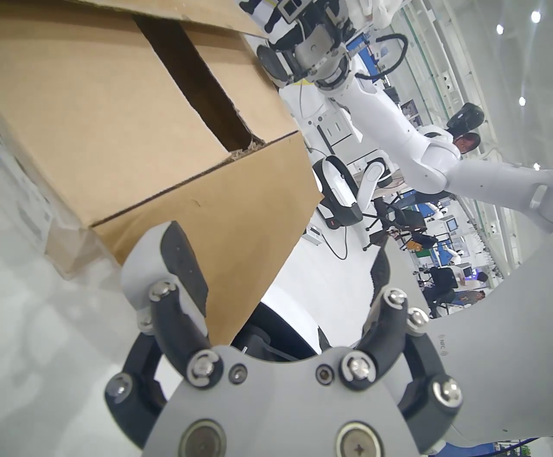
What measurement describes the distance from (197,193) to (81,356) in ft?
0.65

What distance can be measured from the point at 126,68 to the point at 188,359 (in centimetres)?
17.3

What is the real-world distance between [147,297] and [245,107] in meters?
0.23

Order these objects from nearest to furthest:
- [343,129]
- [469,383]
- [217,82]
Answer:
[217,82] < [469,383] < [343,129]

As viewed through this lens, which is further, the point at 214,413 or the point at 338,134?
the point at 338,134

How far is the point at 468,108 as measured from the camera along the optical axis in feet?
4.61

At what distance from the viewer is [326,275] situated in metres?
1.86

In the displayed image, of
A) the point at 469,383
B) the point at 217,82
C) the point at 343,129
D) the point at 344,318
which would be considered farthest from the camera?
the point at 343,129

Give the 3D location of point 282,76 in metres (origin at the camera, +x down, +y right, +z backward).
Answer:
(-0.215, 0.000, -0.286)

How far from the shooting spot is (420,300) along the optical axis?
0.08 m

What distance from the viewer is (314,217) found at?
1.98 metres

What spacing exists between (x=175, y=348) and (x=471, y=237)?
21.749 feet

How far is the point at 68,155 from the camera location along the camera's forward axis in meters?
0.09

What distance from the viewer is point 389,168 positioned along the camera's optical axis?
177.2 cm

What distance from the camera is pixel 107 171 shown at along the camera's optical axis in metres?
0.10

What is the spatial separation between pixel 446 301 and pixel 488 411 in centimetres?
492.8

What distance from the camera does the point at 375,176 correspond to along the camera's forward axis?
181.1 cm

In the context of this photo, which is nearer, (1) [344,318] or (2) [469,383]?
(2) [469,383]

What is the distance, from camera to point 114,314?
8.21 inches

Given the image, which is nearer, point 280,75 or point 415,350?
point 415,350

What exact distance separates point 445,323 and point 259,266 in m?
0.41

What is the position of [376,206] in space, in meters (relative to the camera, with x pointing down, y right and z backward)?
(-0.283, 1.194, -2.622)

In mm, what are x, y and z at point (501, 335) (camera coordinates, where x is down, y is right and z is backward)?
(164, 334, -283)
